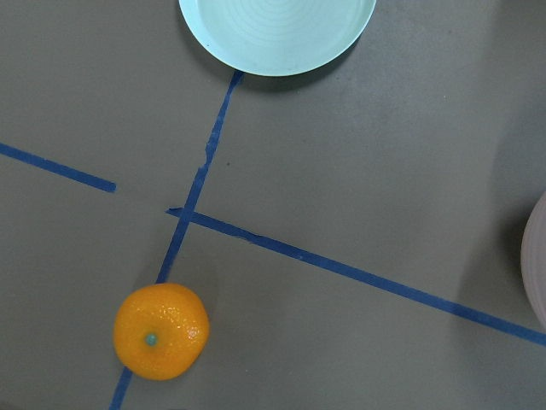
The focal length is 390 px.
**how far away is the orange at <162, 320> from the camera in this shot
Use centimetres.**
30.2 cm or so.

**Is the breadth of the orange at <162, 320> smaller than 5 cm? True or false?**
False

